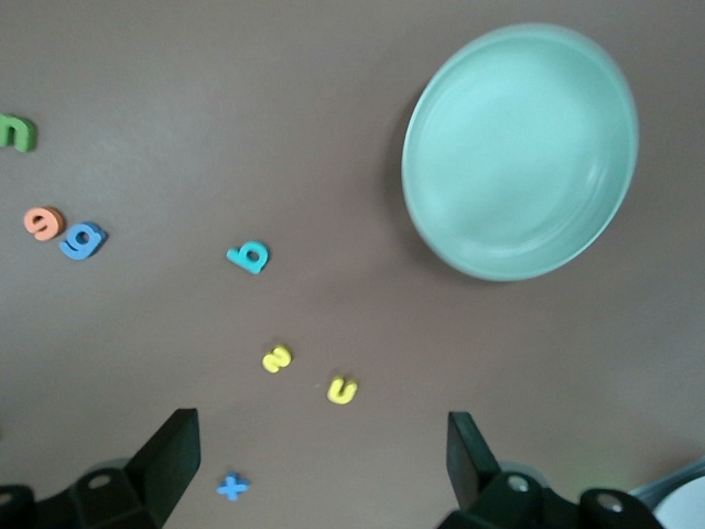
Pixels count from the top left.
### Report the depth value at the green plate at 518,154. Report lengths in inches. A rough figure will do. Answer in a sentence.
The estimated depth of the green plate at 518,154 from the camera is 14 in.

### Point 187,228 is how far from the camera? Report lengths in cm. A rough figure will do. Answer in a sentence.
The distance from the camera to point 187,228 is 36 cm.

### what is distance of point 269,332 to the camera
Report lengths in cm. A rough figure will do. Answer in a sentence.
The distance from the camera to point 269,332 is 40 cm.

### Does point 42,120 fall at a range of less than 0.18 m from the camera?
No

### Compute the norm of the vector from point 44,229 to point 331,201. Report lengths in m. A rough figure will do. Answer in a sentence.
The real-world distance between point 44,229 and point 331,201 is approximately 0.24 m.

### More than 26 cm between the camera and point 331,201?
Yes

